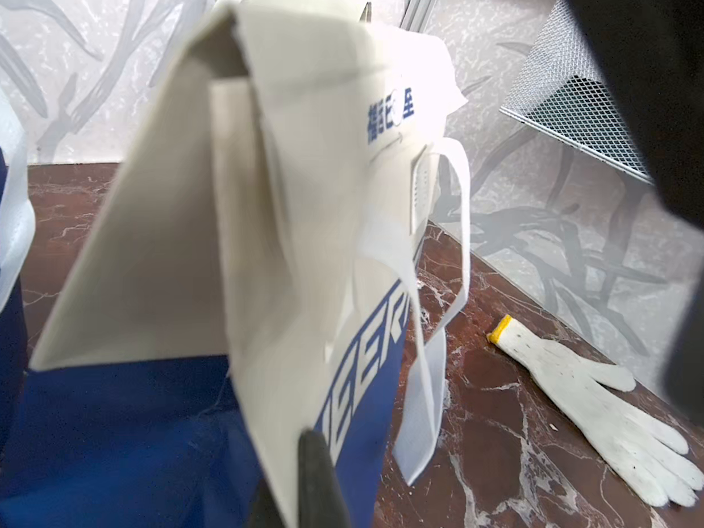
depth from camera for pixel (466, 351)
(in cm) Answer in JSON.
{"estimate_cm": 46.2}
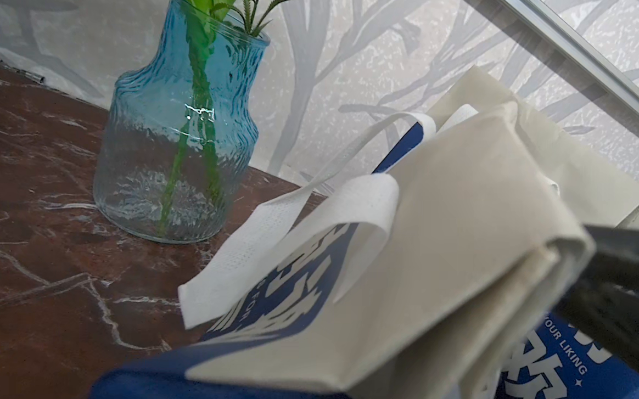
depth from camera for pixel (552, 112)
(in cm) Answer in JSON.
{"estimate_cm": 62.5}
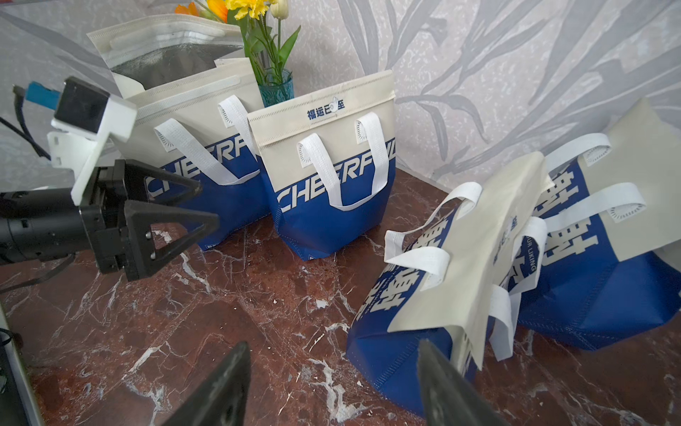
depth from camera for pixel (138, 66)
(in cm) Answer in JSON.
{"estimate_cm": 31.8}
